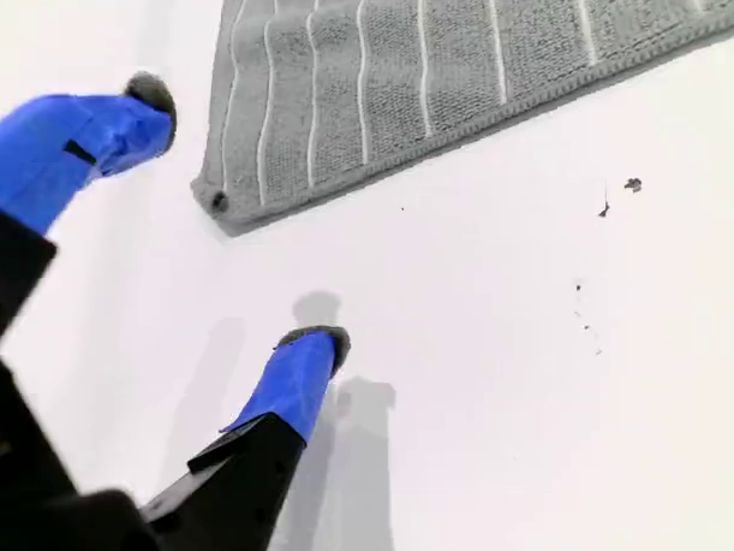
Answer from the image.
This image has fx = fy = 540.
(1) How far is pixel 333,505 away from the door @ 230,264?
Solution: Door not visible
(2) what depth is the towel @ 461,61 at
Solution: About 16.9 centimetres
